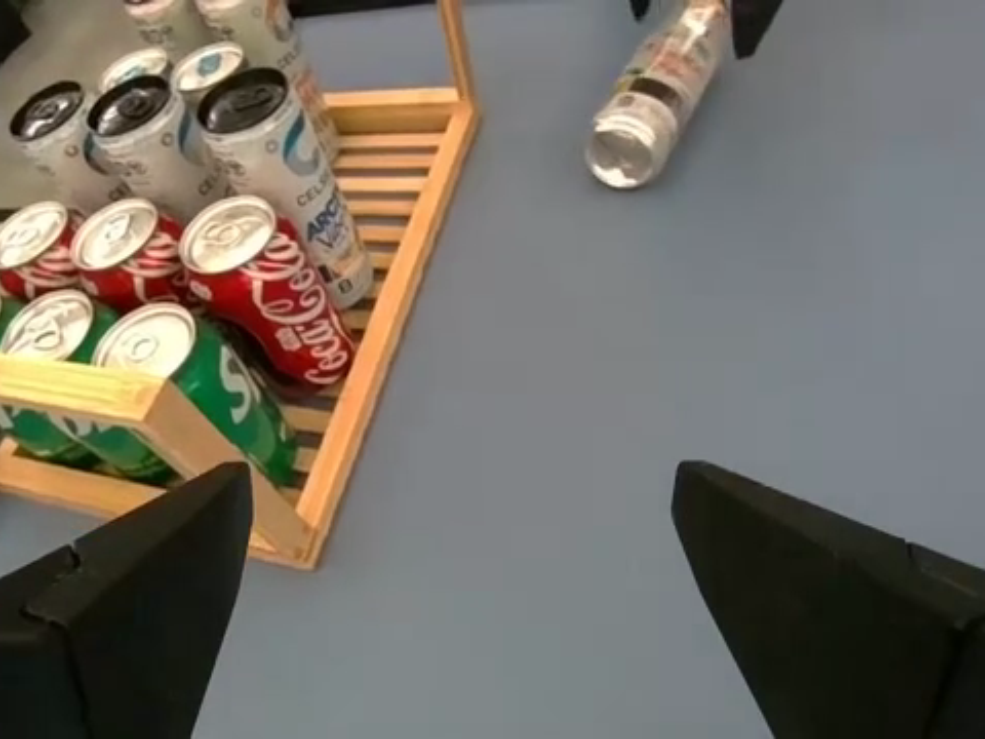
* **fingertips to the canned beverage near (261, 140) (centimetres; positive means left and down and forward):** [+8.1, -5.2, +25.6]
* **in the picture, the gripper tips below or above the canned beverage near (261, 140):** below
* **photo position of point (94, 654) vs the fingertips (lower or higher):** lower
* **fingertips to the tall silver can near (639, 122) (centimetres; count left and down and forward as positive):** [-13.5, -6.2, +34.0]
